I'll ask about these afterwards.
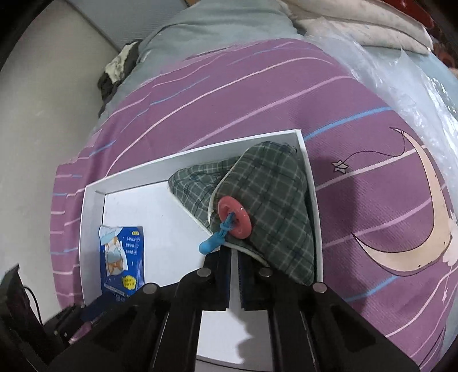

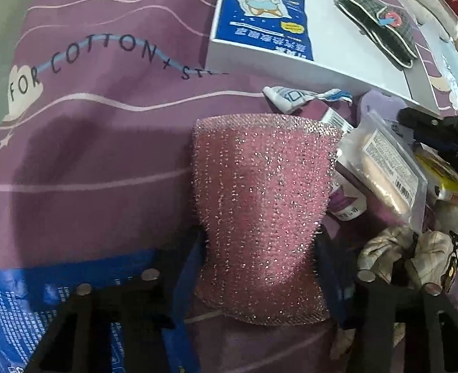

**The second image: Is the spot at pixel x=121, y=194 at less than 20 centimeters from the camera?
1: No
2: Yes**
2

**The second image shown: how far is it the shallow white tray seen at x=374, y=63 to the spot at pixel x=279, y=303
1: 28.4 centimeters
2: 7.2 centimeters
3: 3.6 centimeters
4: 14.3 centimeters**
1

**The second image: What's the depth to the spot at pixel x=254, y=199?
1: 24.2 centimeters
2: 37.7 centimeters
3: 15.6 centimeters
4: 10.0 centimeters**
4

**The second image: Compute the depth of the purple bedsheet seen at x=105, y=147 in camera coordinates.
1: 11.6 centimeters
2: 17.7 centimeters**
1

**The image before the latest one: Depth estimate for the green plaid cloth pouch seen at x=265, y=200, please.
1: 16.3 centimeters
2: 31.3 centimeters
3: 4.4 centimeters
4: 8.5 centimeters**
4

